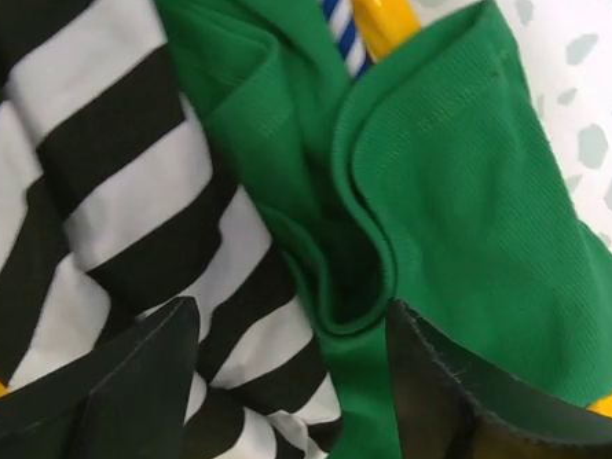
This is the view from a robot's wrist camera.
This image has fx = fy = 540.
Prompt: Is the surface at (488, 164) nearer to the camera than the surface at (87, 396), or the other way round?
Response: The surface at (87, 396) is the nearer one.

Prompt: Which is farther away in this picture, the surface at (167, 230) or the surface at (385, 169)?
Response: The surface at (385, 169) sits farther back.

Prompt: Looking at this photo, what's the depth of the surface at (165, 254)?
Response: About 0.156 m.

